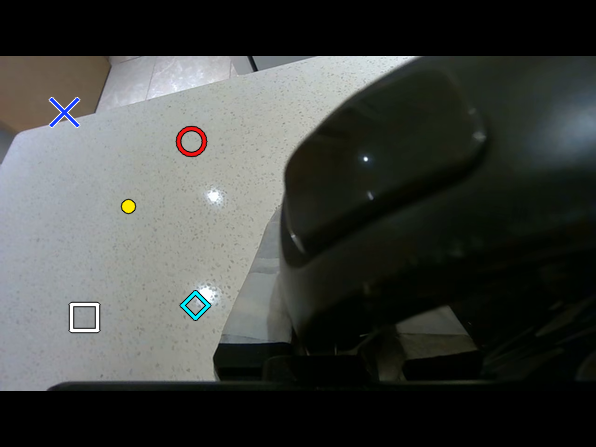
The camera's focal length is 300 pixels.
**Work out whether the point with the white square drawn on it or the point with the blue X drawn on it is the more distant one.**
The point with the blue X drawn on it

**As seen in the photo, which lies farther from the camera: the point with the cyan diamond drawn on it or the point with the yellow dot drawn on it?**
The point with the yellow dot drawn on it

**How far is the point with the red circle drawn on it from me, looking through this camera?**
0.436 metres

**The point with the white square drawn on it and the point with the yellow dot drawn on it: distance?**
0.150 metres

